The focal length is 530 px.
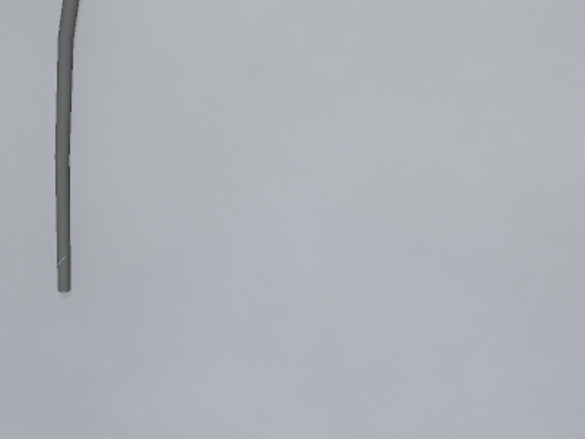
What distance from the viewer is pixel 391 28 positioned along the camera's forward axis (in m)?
0.143

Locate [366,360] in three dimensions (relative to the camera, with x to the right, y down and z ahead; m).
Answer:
(0.026, 0.049, 0.184)

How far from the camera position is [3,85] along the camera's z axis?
0.165 meters

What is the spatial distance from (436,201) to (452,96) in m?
0.032

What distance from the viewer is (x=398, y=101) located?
15.0 cm

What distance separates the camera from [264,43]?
15.0 cm

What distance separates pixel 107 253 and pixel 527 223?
0.134 metres

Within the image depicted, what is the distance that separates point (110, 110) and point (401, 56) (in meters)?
0.086

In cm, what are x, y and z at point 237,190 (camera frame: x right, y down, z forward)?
(-1.7, -0.9, 16.7)

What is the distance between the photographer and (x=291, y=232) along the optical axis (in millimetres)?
170

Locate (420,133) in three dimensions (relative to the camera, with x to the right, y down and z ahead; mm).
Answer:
(37, -25, 153)

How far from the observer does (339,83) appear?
0.151 metres

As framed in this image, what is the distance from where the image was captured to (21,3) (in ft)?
0.510

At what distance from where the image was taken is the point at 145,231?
0.177m

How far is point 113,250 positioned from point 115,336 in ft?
0.109

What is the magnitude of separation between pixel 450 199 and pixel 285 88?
0.193ft

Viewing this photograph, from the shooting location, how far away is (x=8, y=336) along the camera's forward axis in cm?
19.9
